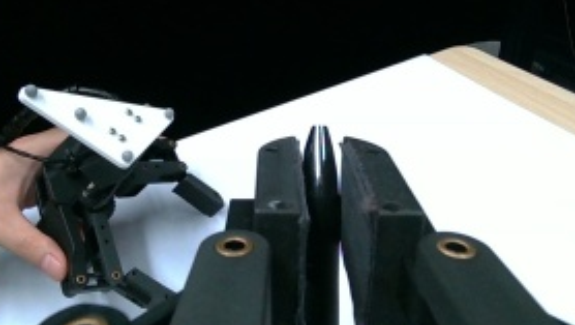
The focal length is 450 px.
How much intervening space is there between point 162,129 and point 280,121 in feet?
0.661

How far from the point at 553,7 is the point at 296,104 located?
1.356 metres

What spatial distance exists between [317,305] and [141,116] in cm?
21.8

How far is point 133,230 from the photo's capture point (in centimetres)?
37.5

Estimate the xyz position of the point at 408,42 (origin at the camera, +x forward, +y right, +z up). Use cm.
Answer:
(121.3, 32.7, 32.6)

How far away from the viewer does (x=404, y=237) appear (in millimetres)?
74

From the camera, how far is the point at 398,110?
472mm

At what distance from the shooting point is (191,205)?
0.393 m

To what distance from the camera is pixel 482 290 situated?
0.061 metres

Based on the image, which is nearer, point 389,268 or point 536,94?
point 389,268

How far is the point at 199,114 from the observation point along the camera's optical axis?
0.966 metres

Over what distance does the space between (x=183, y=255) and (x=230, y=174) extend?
0.094 meters

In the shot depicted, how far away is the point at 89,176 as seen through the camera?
285 mm

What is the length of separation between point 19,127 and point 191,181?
129mm

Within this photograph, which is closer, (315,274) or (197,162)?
(315,274)

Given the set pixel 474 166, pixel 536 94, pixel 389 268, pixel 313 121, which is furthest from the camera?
pixel 536 94

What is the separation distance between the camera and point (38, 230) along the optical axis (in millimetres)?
284

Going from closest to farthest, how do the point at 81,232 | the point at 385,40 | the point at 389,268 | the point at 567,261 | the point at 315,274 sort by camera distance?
the point at 389,268 → the point at 315,274 → the point at 81,232 → the point at 567,261 → the point at 385,40

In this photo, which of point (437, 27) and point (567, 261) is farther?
point (437, 27)

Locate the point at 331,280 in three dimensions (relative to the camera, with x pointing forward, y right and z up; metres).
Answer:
(0.098, 0.009, -0.025)

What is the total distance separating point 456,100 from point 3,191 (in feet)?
1.377

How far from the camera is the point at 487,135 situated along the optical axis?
0.430 metres

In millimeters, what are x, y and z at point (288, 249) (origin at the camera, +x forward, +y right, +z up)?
(77, 0, -15)
